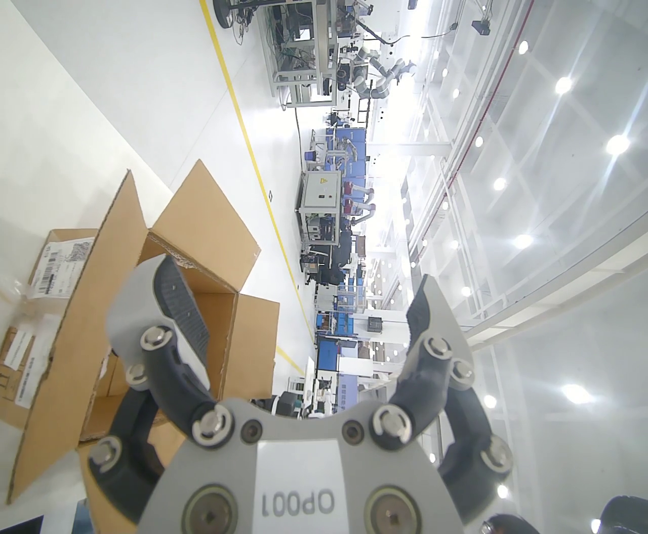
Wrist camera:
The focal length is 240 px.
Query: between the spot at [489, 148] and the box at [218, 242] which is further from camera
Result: The spot at [489, 148].
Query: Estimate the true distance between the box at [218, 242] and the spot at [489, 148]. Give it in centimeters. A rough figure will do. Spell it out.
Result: Six hundred seventy-two centimetres.
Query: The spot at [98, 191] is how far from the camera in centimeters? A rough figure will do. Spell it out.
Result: Thirty-nine centimetres.
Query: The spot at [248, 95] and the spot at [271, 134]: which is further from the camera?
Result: The spot at [271, 134].
